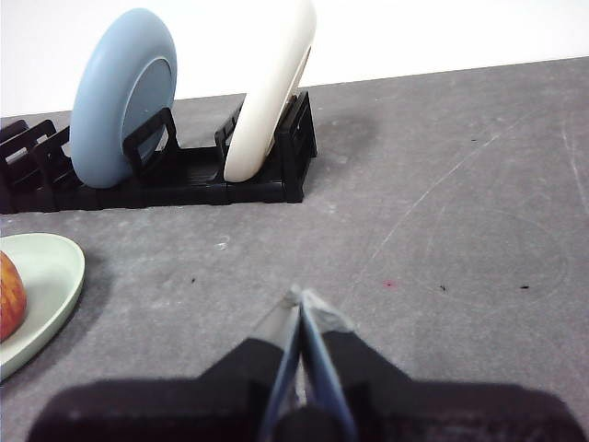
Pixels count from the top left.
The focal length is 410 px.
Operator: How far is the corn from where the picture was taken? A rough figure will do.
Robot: not in this picture
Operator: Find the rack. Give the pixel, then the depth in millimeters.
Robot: (184, 180), 486 millimeters
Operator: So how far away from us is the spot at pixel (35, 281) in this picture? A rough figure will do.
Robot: 374 millimeters
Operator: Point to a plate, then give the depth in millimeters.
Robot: (41, 294), 357 millimeters
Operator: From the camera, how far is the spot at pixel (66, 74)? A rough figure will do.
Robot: 821 millimeters
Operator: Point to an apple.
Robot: (8, 296)
